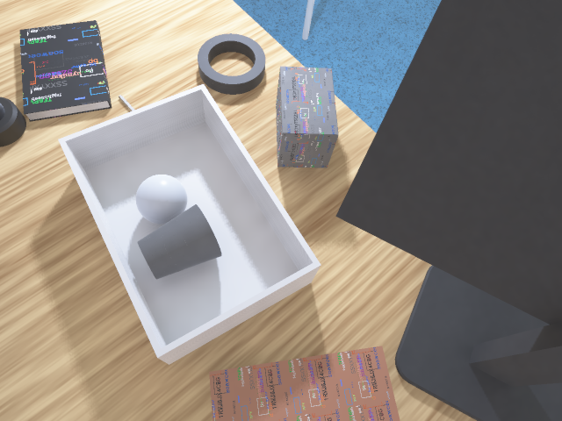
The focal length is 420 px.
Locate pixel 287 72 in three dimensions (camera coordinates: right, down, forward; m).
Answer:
(0.009, -0.195, 0.585)

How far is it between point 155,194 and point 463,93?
14.85 inches

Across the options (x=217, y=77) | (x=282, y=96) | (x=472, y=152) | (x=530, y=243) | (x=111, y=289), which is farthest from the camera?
(x=217, y=77)

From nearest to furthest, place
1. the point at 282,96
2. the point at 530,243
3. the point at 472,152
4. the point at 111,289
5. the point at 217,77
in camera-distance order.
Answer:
the point at 472,152, the point at 530,243, the point at 111,289, the point at 282,96, the point at 217,77

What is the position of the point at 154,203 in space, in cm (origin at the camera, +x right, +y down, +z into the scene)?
(-15.5, -0.9, 50.8)

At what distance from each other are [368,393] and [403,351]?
0.07m

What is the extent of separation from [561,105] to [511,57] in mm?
38

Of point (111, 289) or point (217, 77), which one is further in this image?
point (217, 77)

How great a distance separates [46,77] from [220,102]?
262mm

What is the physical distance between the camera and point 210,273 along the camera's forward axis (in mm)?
536

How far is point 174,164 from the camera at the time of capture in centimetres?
60.0

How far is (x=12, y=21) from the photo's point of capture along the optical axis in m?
0.69

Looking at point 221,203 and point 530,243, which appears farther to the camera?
point 221,203

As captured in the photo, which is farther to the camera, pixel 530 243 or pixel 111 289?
pixel 111 289

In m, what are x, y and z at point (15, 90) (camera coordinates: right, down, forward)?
(-0.406, -0.183, 0.635)

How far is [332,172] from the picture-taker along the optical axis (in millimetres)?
620

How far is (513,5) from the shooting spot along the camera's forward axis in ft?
0.61

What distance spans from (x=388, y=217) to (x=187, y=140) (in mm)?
356

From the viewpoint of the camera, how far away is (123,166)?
0.59 meters

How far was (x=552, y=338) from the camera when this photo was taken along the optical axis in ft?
1.23

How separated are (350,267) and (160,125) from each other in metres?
0.33

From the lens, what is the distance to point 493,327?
1.736 ft

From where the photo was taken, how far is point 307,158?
1.954 ft
